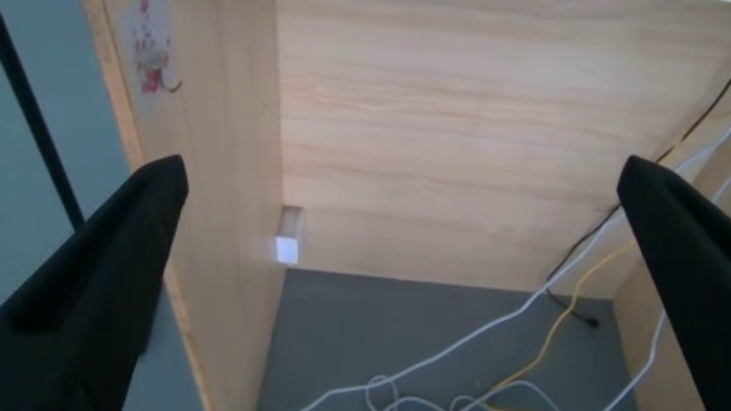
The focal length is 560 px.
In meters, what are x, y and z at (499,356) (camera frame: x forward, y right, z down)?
(1.182, 0.276, 0.312)

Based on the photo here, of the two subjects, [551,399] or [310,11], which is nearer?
[310,11]

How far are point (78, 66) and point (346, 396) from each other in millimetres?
1144

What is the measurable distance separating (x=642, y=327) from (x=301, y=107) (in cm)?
79.6

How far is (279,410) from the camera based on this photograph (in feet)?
3.634

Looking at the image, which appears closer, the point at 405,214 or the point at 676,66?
the point at 676,66

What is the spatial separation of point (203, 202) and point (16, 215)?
0.916 meters

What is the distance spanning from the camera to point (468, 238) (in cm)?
117.3

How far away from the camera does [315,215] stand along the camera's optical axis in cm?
115.2

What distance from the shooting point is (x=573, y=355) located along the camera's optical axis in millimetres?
1192

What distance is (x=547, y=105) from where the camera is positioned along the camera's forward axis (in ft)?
3.050

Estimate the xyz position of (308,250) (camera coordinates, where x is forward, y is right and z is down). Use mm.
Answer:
(1229, -122, 97)

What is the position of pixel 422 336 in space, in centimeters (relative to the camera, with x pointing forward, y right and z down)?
(120.4, 11.9, 27.5)

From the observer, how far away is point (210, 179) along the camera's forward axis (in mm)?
590

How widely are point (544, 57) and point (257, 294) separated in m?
0.592

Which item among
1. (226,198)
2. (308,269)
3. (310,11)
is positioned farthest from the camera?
(308,269)

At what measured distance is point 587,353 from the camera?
1.196 metres

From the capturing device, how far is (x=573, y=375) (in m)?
1.166

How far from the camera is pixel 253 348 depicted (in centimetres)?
99.3

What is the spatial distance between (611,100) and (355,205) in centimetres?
49.5

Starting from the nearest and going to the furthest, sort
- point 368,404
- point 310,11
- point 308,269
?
point 310,11 → point 368,404 → point 308,269

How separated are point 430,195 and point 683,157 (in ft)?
1.435
